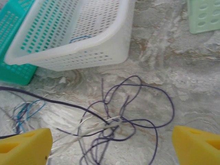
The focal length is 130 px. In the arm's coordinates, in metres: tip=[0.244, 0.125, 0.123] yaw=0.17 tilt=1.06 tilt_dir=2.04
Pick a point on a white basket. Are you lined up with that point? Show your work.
White basket: pixel (86, 45)
Going straight down, the gripper lands at: (150, 146)
Gap right in the image ≈ -0.033 m
Gap up in the image ≈ 0.104 m
Image right, in the arm's axes = (cos(yaw), sin(yaw)) = (cos(0.17), sin(0.17)) = (0.986, 0.169)
Image up, in the arm's axes = (-sin(yaw), cos(yaw)) = (-0.169, 0.986)
Move = gap right · image right + gap up · image up = -0.033 · (0.986, 0.169) + 0.104 · (-0.169, 0.986) = (-0.050, 0.097) m
New position = tip + move = (0.244, 0.125) + (-0.050, 0.097) = (0.194, 0.222) m
Distance to move = √((-0.050)² + 0.097²) = 0.109 m
Lined up (within 0.02 m)? 0.109 ≥ 0.02, so no
